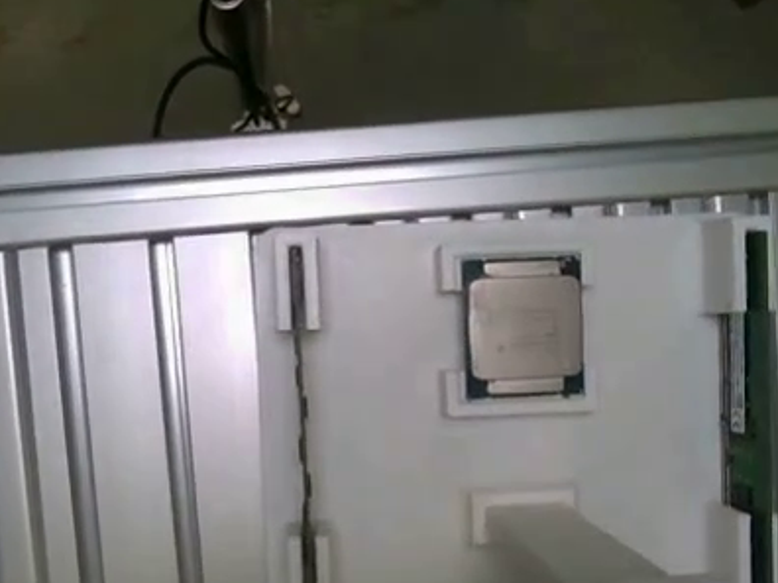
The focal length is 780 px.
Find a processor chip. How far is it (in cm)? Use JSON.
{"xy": [525, 303], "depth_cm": 28.7}
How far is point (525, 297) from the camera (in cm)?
28.7
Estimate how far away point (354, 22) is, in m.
1.16
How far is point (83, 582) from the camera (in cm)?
30.9
